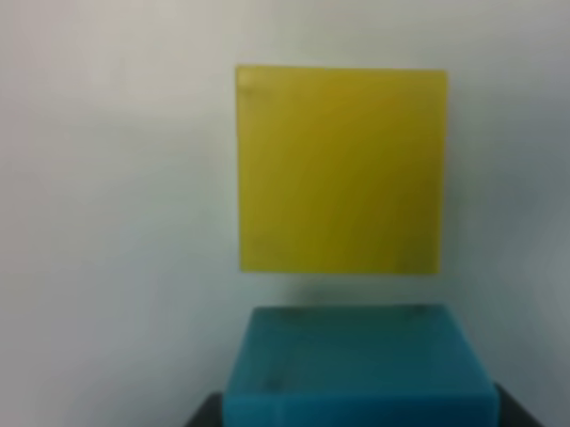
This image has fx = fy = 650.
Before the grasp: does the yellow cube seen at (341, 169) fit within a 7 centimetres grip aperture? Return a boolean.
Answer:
True
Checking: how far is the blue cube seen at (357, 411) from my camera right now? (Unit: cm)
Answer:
10.8
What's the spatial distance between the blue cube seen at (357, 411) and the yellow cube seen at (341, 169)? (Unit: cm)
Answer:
4.6
